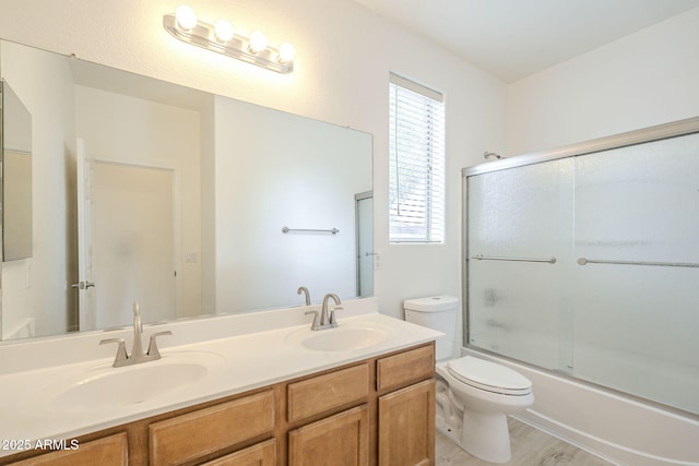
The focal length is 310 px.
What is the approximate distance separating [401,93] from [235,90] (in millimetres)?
1194

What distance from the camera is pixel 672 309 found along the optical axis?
5.75 feet

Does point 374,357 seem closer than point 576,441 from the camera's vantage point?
Yes

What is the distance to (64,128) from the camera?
1152 millimetres

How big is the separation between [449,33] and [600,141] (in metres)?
1.22

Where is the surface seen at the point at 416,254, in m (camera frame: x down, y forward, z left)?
(0.16, 2.20, -0.48)

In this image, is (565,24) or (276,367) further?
(565,24)

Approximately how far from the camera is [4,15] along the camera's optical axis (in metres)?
1.04

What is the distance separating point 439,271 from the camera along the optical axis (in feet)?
7.75

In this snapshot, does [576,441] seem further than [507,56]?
No

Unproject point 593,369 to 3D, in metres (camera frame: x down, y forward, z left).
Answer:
(0.86, 1.94, -1.53)

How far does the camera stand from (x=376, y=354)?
1266 millimetres

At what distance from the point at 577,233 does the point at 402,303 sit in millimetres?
1264

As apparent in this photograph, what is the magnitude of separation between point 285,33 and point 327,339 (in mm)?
1585

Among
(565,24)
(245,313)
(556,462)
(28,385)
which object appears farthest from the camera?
(565,24)

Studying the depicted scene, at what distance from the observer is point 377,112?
6.51 feet

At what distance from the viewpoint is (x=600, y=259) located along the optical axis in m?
1.99

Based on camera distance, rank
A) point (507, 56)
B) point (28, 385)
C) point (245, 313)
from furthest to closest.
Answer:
point (507, 56) > point (245, 313) > point (28, 385)

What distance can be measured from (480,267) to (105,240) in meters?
2.42

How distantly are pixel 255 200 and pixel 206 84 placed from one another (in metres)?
0.56

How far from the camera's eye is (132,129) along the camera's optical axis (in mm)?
1245

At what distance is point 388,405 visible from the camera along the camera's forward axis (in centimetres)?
131

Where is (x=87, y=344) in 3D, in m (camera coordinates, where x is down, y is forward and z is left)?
(0.40, 1.11, 0.94)
